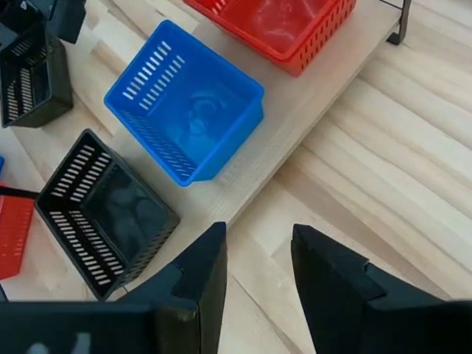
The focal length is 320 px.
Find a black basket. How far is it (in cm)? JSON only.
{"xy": [24, 93], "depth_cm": 55.0}
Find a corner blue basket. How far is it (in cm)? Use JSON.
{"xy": [183, 98], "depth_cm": 37.6}
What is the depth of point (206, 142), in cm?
35.5
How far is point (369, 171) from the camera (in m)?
0.328
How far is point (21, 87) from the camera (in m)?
0.551
